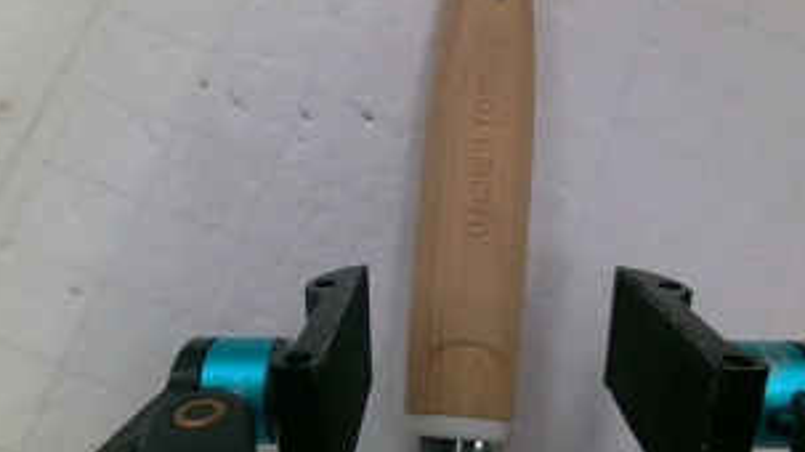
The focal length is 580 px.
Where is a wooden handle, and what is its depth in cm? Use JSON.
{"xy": [468, 275], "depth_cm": 11.8}
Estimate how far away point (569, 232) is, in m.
0.135
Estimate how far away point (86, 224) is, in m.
0.128
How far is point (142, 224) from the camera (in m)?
0.129
